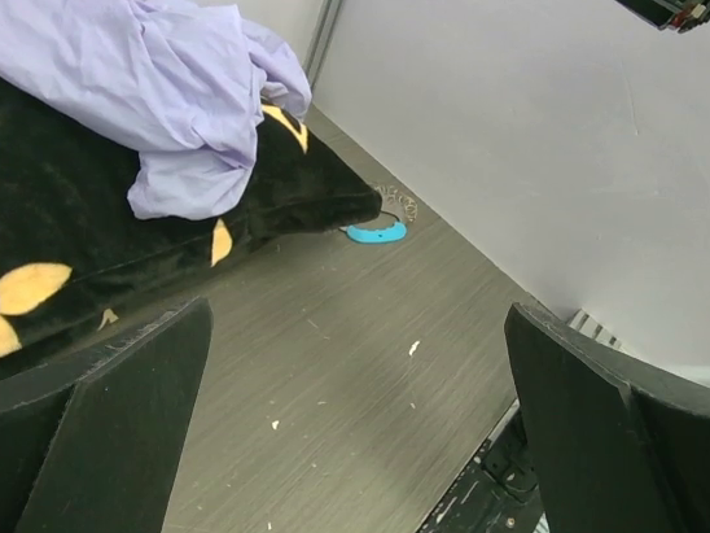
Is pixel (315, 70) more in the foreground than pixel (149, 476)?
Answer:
no
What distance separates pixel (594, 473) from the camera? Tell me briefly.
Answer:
Estimated at 9.3cm.
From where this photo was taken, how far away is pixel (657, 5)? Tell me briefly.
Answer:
The depth is 42.1cm.
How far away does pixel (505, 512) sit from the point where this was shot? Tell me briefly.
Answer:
Pixel (505, 512) sits about 61.2cm away.
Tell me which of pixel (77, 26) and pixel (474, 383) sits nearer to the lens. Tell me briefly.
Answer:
That's pixel (77, 26).
